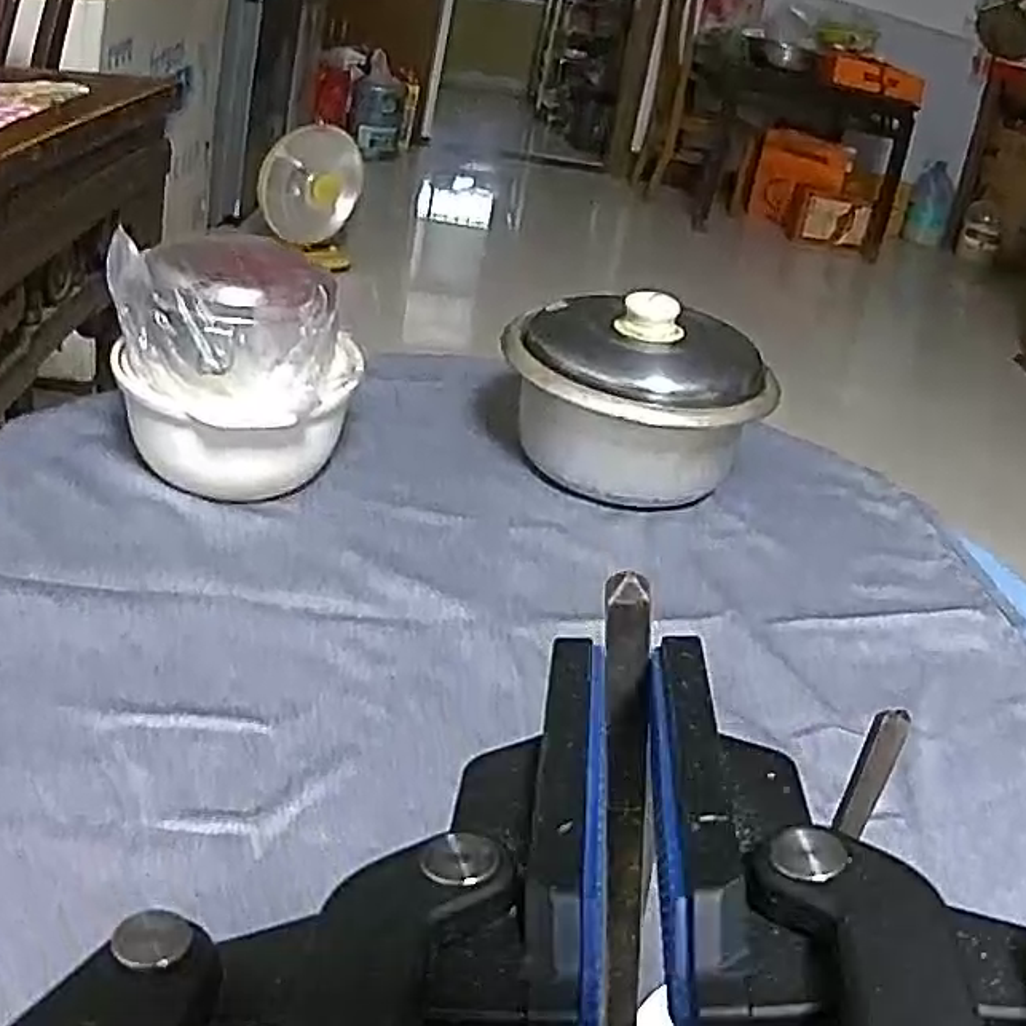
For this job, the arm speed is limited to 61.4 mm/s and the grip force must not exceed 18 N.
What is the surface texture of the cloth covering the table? Wrinkled and creased
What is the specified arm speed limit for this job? 61.4 mm/s
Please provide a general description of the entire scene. A gripper with black arms and blue-lined jaws extends over a table covered with a greyish-purple cloth. On the table stand a pot with a shiny lid and a white bowl holding an object wrapped in clear plastic. Behind the table is a room with a glossy floor, a fan, wooden furniture and orange boxes.
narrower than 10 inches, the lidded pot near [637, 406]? yes
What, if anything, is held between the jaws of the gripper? A dark rod with a pointed tip
